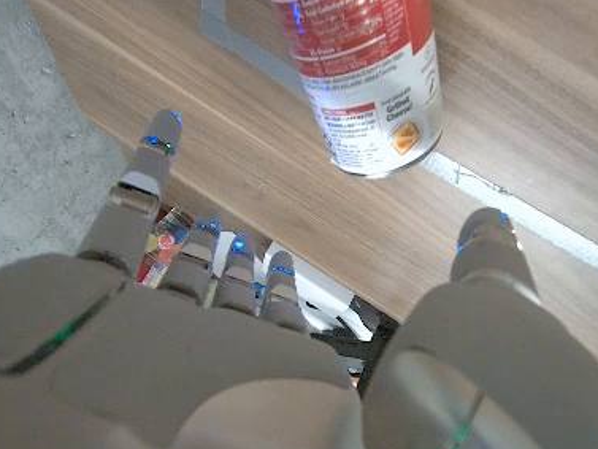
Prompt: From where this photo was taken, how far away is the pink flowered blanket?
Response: I don't see any pink flowered blanket in this image.

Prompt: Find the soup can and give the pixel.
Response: (354, 49)

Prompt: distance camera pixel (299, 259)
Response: 19.2 inches

